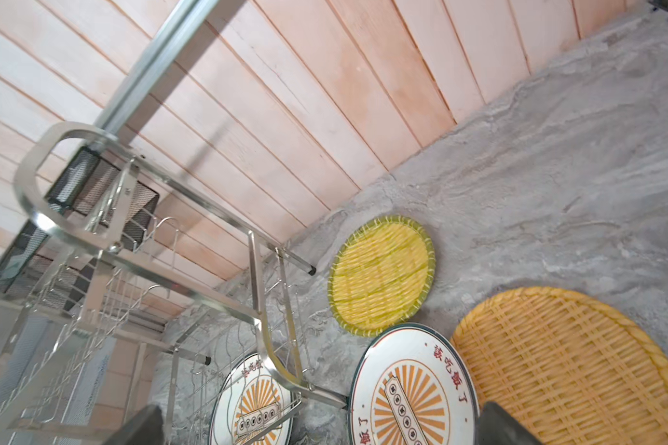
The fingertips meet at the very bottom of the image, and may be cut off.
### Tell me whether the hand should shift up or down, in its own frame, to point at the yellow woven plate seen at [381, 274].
down

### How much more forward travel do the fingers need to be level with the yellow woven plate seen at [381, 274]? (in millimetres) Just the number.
364

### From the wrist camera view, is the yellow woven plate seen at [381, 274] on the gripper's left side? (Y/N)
N

